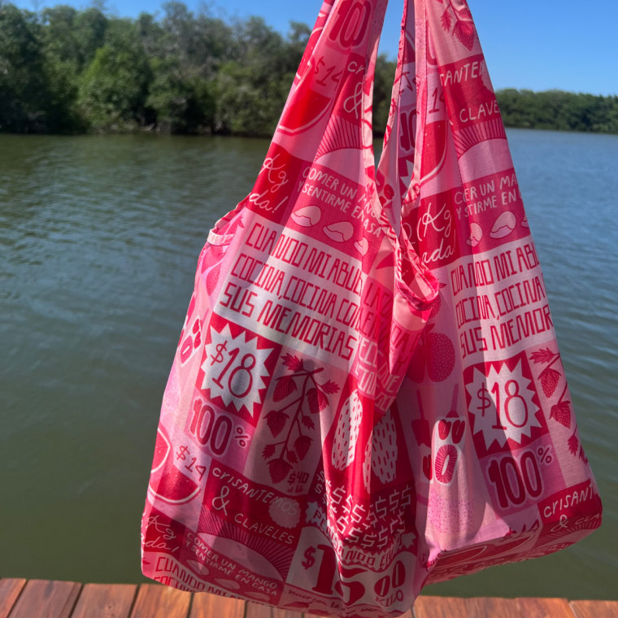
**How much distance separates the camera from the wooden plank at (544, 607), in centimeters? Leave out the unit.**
153

